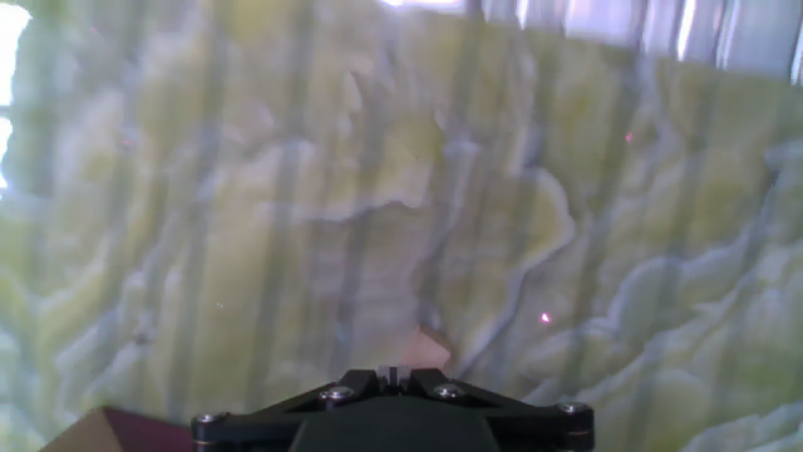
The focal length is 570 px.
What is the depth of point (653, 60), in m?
0.279
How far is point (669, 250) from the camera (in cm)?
29.0
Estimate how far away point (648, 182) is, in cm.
28.6
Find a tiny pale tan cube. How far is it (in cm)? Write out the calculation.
Position in the image: (430, 348)
Endpoints: (407, 344), (450, 356)
Apparent size = √((450 − 407)² + (356 − 344)²) = 45 px
Real size ≈ 2.3 cm
Distance = focal length × real size / apparent size = 570 × 2.3 / 45 = 29.1 cm
